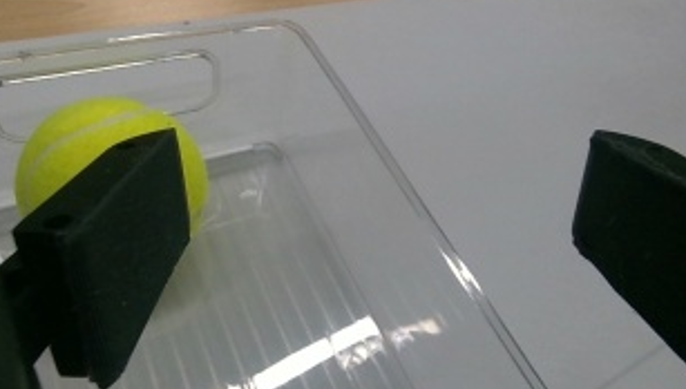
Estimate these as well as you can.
pixel of the ball ... (72, 148)
3D distance between the tray at (369, 267) and the spot at (539, 238) (cm) ... 10
